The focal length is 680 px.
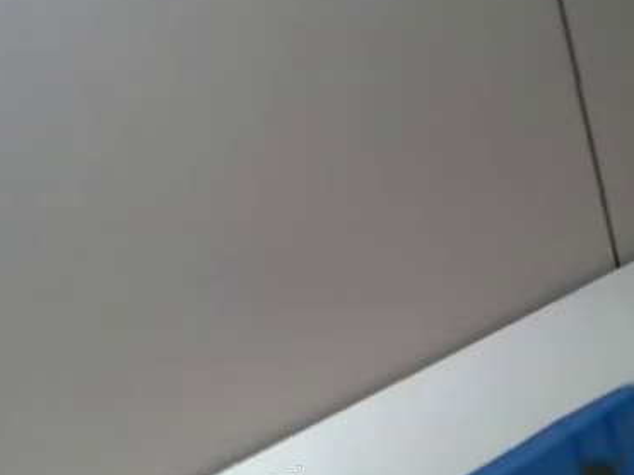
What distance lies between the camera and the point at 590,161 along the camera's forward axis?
595mm

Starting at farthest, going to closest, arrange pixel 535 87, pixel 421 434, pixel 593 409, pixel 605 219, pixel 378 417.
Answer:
pixel 605 219 → pixel 535 87 → pixel 378 417 → pixel 421 434 → pixel 593 409

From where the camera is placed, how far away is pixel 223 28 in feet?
1.625

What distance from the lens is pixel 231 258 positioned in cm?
52.4

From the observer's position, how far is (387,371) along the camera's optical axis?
0.580m

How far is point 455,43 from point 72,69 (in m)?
0.285

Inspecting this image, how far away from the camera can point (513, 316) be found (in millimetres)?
606

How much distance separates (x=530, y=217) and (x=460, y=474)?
0.254 metres

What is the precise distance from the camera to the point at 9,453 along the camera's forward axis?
50.0 cm

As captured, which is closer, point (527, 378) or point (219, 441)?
point (527, 378)

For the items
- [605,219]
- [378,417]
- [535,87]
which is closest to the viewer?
[378,417]

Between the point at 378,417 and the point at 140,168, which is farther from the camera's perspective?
the point at 378,417

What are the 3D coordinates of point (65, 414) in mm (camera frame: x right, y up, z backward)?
(-179, -128, -506)

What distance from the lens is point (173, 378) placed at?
525 millimetres

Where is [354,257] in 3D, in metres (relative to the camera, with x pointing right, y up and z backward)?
(0.032, -0.016, -0.553)

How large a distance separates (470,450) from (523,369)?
0.323 ft

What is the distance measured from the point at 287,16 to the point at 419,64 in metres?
0.110

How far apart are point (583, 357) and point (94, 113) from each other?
1.317ft

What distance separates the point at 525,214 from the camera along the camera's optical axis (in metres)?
0.588

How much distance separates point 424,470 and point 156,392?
211 millimetres

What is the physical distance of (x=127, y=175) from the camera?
49.4cm

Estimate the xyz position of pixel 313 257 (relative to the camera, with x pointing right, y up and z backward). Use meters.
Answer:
(-0.001, -0.016, -0.543)

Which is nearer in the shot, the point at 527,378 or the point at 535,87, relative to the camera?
the point at 527,378
